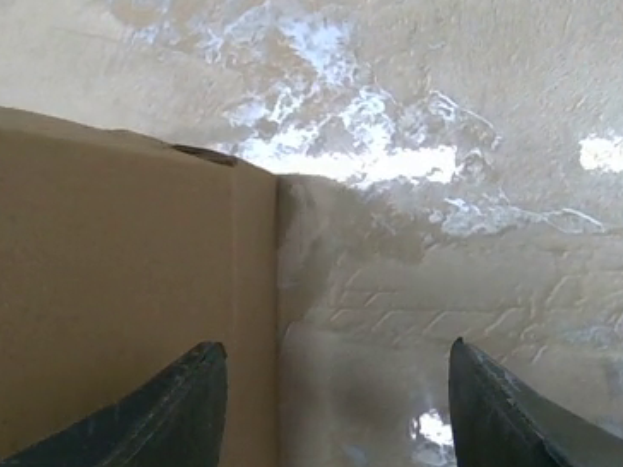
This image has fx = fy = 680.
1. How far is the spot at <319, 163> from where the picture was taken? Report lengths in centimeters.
I'd say 21.6 centimeters.
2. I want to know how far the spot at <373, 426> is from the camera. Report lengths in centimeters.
It's 20.5 centimeters away.
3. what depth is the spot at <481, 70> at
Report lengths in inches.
Around 7.6 inches.
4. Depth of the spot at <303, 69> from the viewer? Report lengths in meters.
The camera is 0.220 meters from the spot at <303, 69>.
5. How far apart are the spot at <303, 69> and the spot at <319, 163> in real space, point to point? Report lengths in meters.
Around 0.031 meters, point to point.
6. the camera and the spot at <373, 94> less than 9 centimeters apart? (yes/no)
no
